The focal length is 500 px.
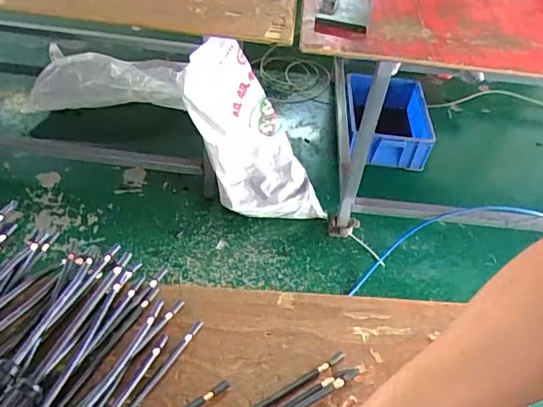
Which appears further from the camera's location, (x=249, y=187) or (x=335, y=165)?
(x=335, y=165)

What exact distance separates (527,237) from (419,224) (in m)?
0.42

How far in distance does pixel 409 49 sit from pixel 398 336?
0.85 meters

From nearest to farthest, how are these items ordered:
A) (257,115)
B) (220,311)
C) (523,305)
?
(523,305)
(220,311)
(257,115)

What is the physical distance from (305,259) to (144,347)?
114.3cm

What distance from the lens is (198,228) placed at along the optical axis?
5.823 feet

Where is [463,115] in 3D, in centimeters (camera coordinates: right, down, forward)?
(91.5, -42.2, 238.6)

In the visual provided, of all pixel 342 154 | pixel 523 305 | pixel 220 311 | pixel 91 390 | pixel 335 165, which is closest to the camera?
pixel 523 305

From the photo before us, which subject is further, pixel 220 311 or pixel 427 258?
pixel 427 258

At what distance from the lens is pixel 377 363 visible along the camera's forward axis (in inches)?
26.33

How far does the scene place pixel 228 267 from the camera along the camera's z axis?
66.01 inches

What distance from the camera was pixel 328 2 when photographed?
1.39 metres

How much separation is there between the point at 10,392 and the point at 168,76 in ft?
5.76

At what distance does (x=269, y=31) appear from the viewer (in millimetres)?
1270

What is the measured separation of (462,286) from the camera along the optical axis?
1724 millimetres

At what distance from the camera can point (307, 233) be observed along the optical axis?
1.85 metres

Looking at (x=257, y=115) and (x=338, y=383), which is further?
(x=257, y=115)

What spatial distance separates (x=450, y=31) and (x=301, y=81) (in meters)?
1.14

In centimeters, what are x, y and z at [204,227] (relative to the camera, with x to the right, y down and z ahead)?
(-23.9, 8.5, 177.5)

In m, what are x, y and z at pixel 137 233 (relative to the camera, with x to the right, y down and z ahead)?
(-0.458, 0.103, 1.704)

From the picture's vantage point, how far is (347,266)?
174.5 cm

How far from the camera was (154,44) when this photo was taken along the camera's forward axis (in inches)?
80.64

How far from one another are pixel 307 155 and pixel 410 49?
86.6 centimetres
